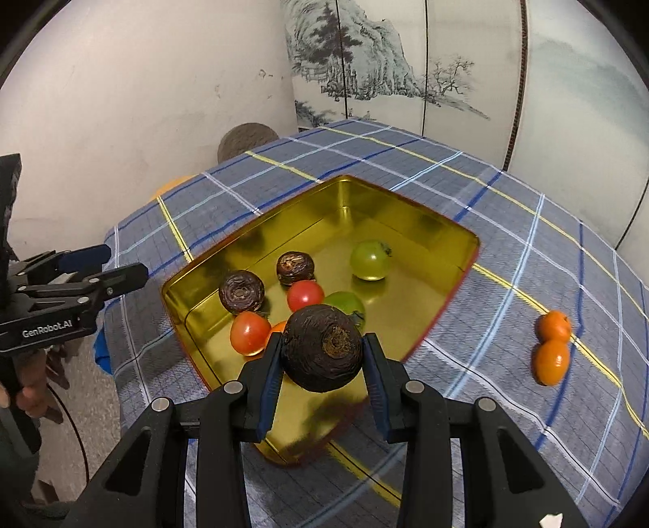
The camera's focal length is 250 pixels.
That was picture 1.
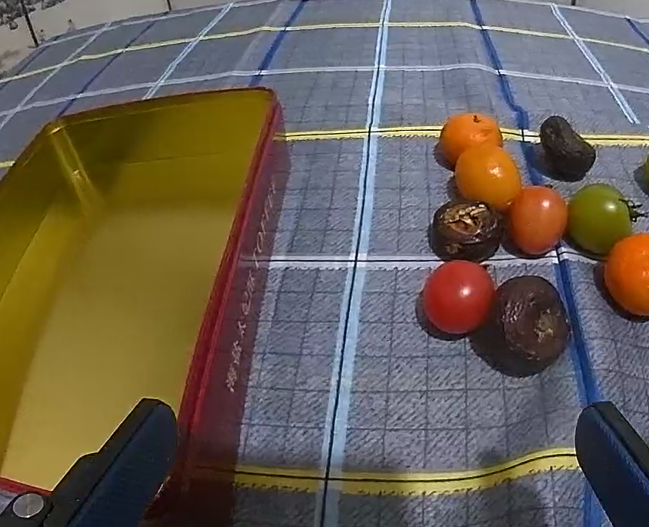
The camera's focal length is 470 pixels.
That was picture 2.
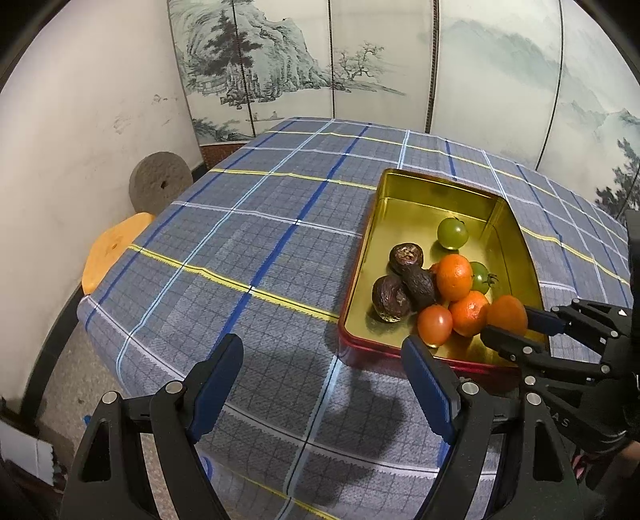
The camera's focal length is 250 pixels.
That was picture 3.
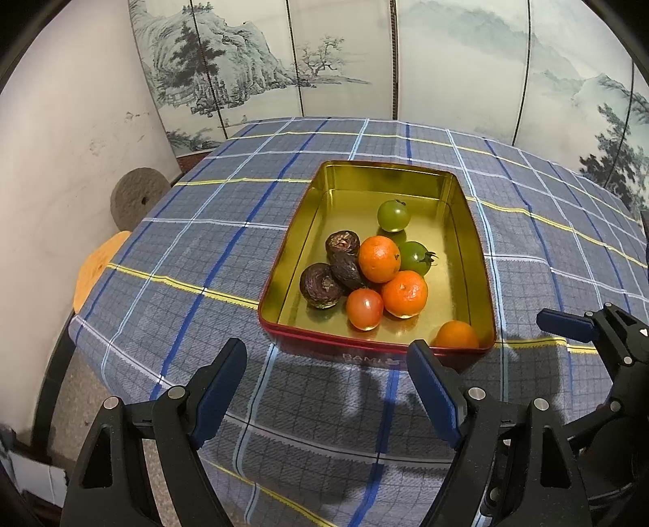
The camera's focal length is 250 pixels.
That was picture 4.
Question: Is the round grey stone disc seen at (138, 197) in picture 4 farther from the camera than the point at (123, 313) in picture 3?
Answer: yes

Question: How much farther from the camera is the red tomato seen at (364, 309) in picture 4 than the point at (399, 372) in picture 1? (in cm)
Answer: 10.7 cm

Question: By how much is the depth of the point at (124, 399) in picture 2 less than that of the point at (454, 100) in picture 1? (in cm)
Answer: 48.7 cm

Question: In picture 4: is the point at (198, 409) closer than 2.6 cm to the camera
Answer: no

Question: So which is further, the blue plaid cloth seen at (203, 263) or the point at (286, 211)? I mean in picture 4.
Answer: the point at (286, 211)

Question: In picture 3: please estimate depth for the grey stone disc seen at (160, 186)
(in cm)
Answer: around 121.6 cm

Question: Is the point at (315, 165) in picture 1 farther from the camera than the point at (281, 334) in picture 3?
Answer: yes

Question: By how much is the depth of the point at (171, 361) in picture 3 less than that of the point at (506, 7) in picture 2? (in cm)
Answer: 28.6 cm

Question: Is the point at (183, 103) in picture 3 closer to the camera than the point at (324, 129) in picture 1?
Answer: no

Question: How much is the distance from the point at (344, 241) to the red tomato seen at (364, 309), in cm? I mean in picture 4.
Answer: around 8.2 cm

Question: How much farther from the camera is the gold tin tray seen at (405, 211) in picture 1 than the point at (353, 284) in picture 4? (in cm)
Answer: 3.5 cm

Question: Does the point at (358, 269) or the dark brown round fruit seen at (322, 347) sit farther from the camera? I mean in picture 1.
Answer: the point at (358, 269)

